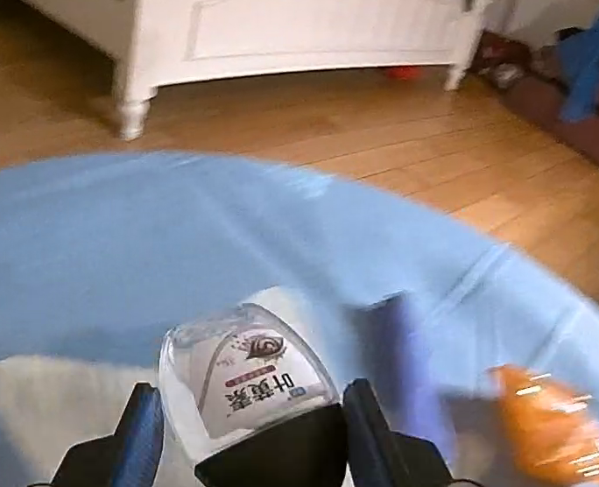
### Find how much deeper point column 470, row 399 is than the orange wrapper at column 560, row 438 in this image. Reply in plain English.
The offset in depth of point column 470, row 399 relative to the orange wrapper at column 560, row 438 is 4 cm.

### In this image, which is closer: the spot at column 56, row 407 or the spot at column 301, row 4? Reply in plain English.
Comparing the spot at column 56, row 407 with the spot at column 301, row 4, the nearer to the camera is the spot at column 56, row 407.

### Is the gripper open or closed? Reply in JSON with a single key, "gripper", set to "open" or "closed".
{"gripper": "open"}

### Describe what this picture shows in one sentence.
A gripper's two fingers are on either side of a clear container with a black lid and a Chinese label, with a purple object and a shiny orange packet nearby on a round blue surface, and a wooden floor and white furniture behind.

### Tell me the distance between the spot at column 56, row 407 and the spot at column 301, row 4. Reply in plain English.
The direct distance between the spot at column 56, row 407 and the spot at column 301, row 4 works out to 174 cm.

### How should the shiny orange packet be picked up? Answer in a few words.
Gently, without crushing or tearing it.

